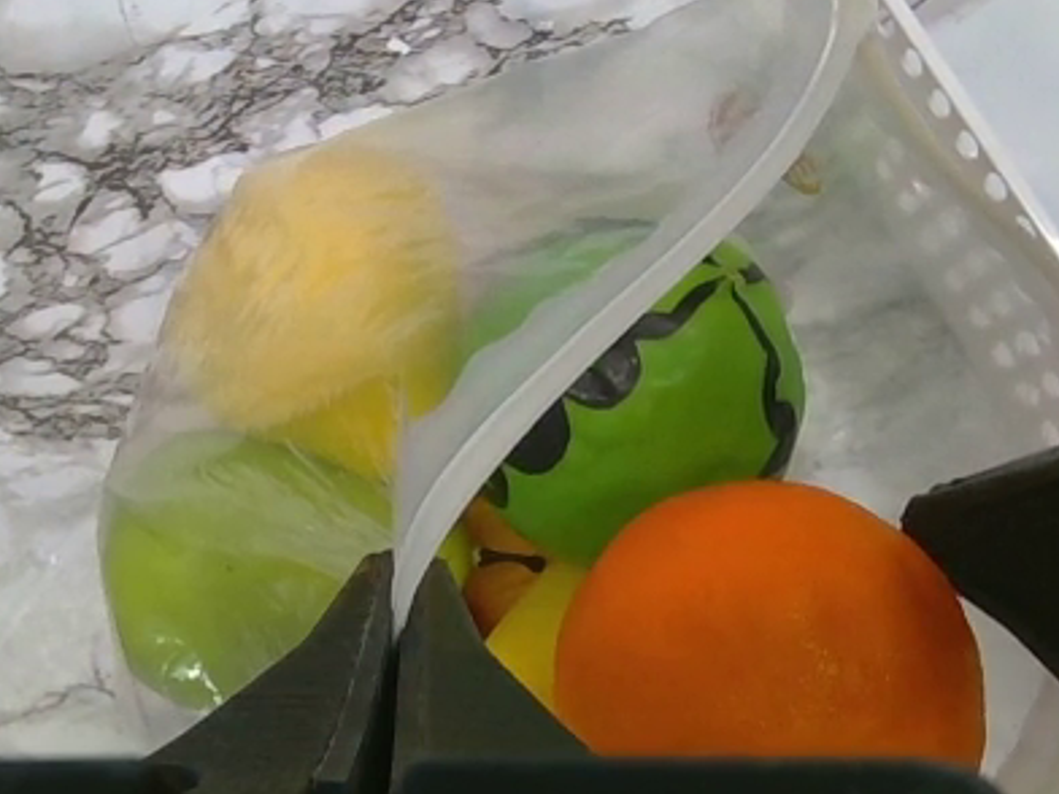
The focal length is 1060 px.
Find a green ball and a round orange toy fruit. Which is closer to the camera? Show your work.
Green ball: at (695, 403), depth ≈ 20.6 cm
Round orange toy fruit: at (760, 619), depth ≈ 17.2 cm
Depths: 17.2 < 20.6
Answer: round orange toy fruit
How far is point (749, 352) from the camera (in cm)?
21.0
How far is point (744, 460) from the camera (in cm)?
21.4
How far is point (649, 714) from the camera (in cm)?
17.3
